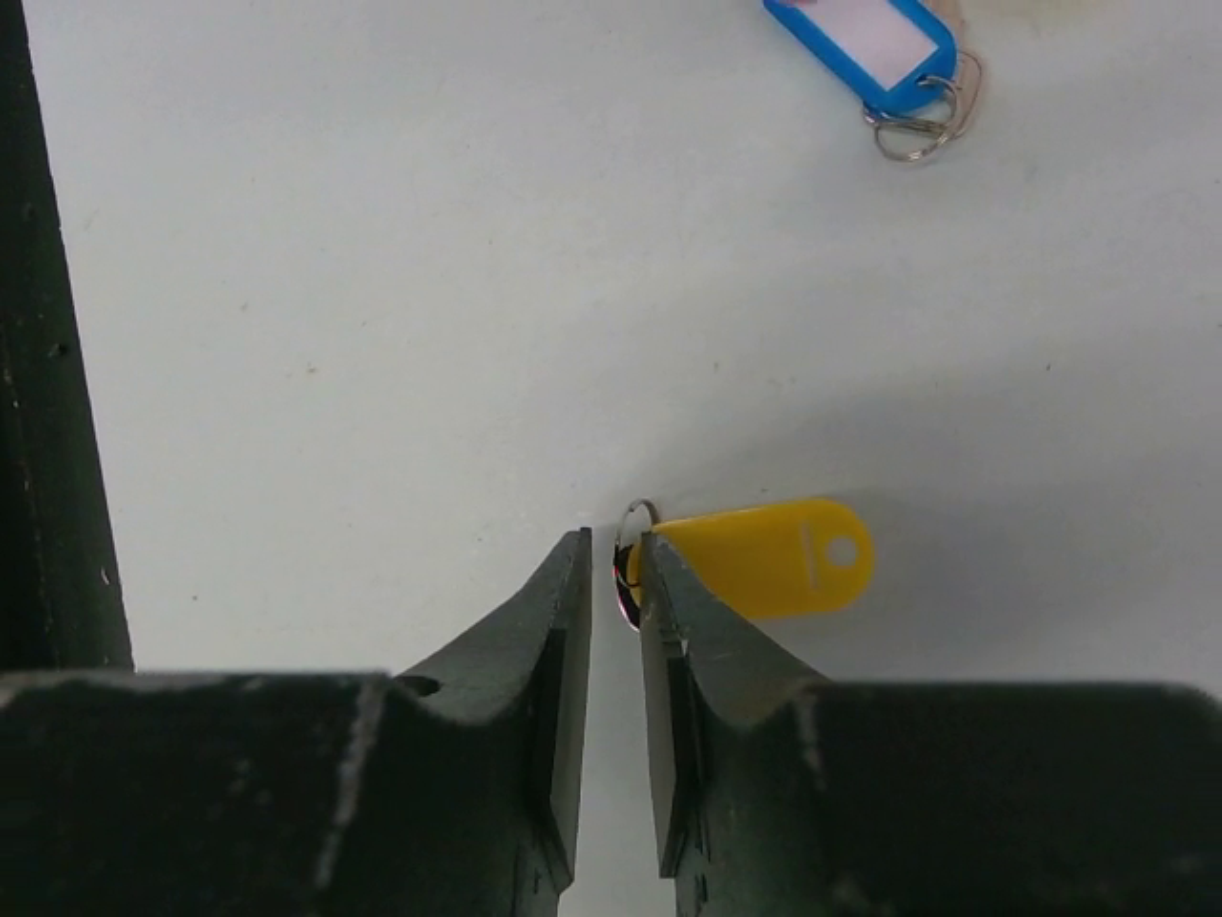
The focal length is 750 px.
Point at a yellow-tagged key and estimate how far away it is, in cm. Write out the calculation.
Position in the image: (764, 558)
Opposite edges: (759, 508), (774, 615)
Size in the image = √((774 − 759)² + (615 − 508)²) = 108 px
Actual size ≈ 2.2 cm
Depth = focal length × actual size / size in the image = 750 × 2.2 / 108 = 15.3 cm
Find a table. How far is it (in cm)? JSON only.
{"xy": [289, 230], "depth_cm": 17.4}
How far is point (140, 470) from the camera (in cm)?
17.6
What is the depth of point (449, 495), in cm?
16.5
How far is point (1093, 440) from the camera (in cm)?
14.8
